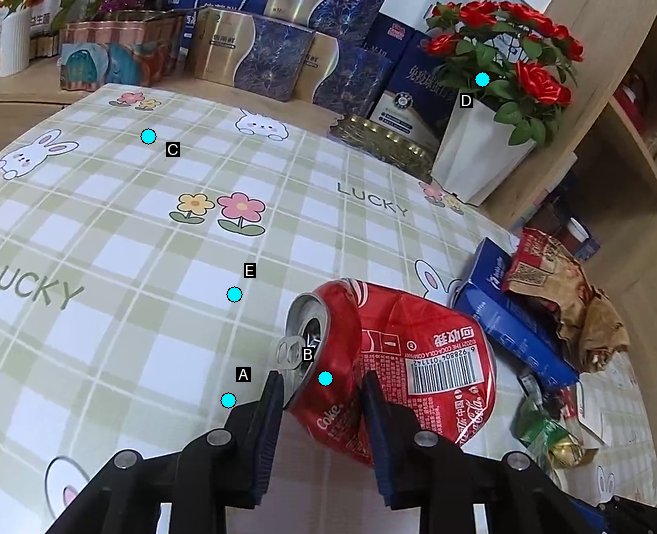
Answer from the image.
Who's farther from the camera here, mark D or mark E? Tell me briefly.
Looks like mark D.
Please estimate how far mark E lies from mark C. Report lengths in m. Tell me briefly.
0.231 m
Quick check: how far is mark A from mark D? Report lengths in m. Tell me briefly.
About 0.553 m, straight-line.
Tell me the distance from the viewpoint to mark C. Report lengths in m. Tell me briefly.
Estimated at 0.285 m.
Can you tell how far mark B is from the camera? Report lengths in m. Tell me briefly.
Looks like 0.106 m.
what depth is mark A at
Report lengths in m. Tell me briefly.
0.151 m from the camera.
